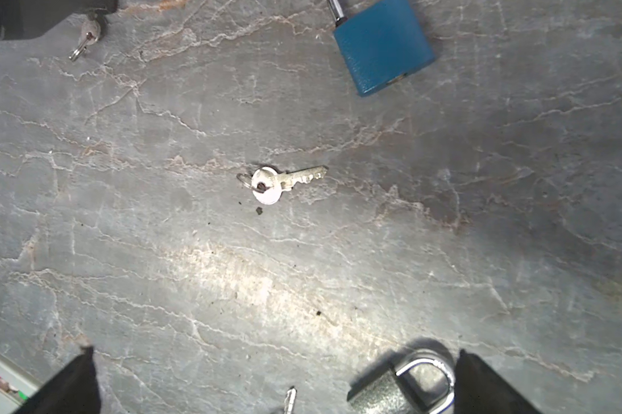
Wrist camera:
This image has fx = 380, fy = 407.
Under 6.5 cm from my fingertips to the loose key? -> nope
